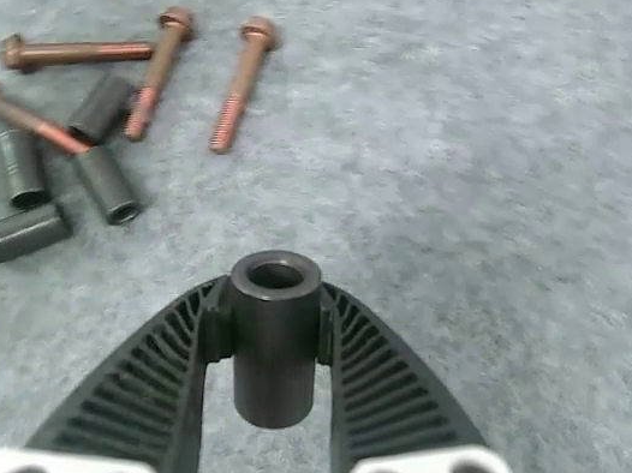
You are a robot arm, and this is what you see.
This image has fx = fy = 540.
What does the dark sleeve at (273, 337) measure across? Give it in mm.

19 mm.

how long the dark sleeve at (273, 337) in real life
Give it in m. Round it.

0.04 m.

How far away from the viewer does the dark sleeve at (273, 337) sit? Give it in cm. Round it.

12 cm.

